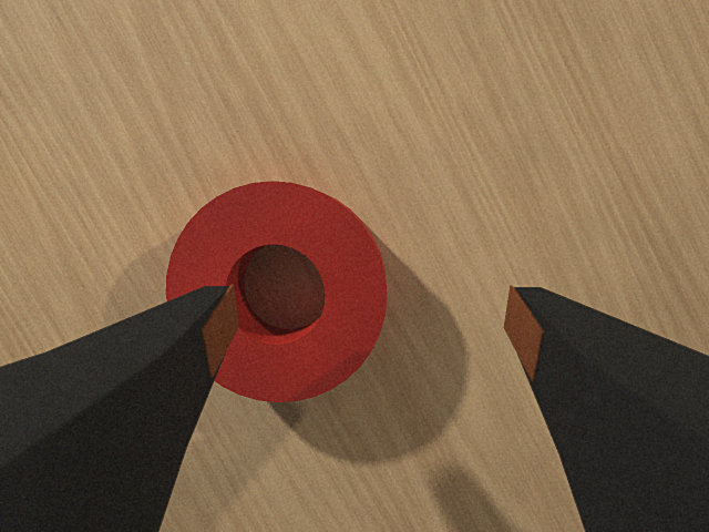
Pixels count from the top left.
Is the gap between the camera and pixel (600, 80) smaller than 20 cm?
yes
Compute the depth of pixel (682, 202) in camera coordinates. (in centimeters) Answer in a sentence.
Along the camera's viewing axis, pixel (682, 202) is 14.2 cm out.
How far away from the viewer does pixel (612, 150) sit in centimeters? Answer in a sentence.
The photo places pixel (612, 150) at a depth of 14.2 cm.
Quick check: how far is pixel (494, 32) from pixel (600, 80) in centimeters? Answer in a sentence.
In the real scene, pixel (494, 32) and pixel (600, 80) are separated by 3.8 cm, point to point.
